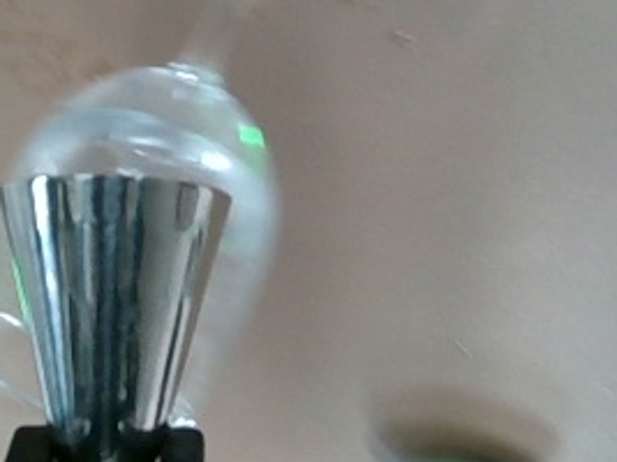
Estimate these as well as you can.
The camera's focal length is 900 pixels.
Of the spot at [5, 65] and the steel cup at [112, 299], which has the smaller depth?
Should be the steel cup at [112, 299].
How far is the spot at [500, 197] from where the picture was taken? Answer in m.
The spot at [500, 197] sits about 0.442 meters away.
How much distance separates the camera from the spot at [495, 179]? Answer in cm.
Roughly 43.1 centimeters.
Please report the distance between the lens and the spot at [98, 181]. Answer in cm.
I'd say 14.0 centimeters.
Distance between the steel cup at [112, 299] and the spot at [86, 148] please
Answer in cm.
Around 11.5 centimeters.
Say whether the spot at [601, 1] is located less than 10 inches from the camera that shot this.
no
